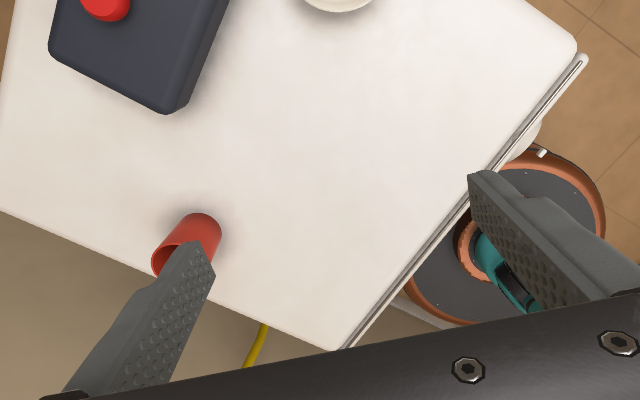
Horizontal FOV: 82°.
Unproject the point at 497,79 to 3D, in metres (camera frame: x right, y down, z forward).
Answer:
(0.217, -0.147, 0.448)

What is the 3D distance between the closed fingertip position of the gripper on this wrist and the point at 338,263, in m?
0.423

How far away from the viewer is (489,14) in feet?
1.373

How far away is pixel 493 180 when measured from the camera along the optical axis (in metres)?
0.129

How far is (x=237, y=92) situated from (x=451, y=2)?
10.66 inches

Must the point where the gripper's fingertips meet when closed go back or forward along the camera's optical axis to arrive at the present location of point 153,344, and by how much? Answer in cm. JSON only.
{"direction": "back", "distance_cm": 4.1}

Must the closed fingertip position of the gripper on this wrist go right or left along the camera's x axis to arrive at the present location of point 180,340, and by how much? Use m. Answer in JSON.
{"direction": "left", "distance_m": 0.053}

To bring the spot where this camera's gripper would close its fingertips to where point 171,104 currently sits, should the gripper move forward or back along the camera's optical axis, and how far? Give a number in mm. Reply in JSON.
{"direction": "forward", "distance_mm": 251}

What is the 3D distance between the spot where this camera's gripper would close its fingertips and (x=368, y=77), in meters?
0.343

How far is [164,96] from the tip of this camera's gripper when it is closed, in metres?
0.322

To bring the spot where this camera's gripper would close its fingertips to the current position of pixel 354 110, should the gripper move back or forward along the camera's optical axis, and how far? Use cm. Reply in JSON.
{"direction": "forward", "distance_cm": 31.5}

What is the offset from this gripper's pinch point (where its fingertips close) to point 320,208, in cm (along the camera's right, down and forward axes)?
(-0.4, 0.0, 37.4)

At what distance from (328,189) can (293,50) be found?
18.6cm

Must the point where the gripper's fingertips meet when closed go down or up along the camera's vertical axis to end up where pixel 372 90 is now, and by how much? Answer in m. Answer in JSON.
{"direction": "up", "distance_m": 0.148}

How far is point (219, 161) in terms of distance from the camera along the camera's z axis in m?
0.499

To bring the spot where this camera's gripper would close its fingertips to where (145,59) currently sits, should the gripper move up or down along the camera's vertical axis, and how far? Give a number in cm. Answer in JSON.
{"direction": "up", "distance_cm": 15.7}

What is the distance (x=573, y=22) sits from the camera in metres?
1.187

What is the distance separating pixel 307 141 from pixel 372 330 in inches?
42.72

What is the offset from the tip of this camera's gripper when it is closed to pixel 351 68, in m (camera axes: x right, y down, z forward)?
(0.033, -0.172, 0.293)

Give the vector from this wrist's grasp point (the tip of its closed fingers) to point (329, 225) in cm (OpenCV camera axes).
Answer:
(0.9, 2.6, 38.6)
